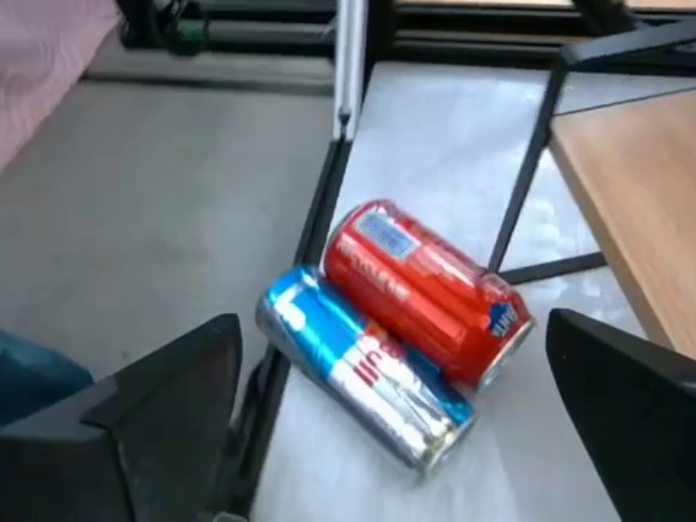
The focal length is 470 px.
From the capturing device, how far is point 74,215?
153.8 centimetres

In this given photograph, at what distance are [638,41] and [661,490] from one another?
0.542 ft

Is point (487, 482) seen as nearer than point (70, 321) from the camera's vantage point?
Yes

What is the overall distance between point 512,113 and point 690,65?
0.147m

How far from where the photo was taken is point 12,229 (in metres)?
1.544

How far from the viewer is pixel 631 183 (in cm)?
17.7

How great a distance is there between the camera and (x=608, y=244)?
0.559ft

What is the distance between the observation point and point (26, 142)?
5.891ft

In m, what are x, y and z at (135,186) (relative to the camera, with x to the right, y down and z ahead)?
(-0.713, -0.251, 1.566)

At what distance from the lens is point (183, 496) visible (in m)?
0.076

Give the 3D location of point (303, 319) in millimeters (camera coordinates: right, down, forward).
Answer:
(-25, 34, 270)

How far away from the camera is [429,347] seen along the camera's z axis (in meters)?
0.257

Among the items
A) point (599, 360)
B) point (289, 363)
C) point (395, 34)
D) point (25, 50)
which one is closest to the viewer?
point (599, 360)

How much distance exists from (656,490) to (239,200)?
1458 millimetres

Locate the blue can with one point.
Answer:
(358, 369)

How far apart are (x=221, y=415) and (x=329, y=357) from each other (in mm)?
170

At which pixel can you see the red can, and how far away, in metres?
[424, 290], 0.258 metres

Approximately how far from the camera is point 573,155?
0.187 meters

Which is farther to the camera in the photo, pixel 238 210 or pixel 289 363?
pixel 238 210
